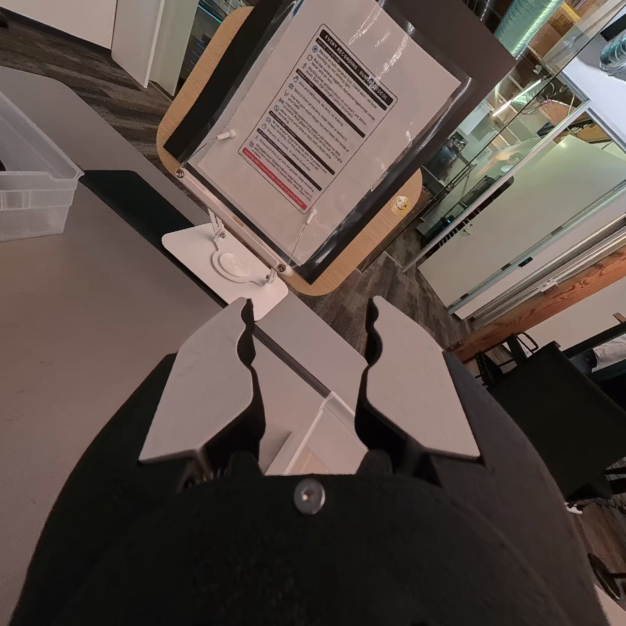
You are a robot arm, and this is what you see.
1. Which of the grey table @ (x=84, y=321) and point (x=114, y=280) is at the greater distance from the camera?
Point (x=114, y=280).
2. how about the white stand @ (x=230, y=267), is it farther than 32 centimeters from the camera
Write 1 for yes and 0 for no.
1
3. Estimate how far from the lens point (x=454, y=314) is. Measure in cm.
409.6 centimeters.
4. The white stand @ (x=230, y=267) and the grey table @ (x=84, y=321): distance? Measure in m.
0.247 meters.
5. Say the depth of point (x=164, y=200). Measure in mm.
531 millimeters.
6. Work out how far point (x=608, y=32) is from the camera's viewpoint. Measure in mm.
2120 millimeters.
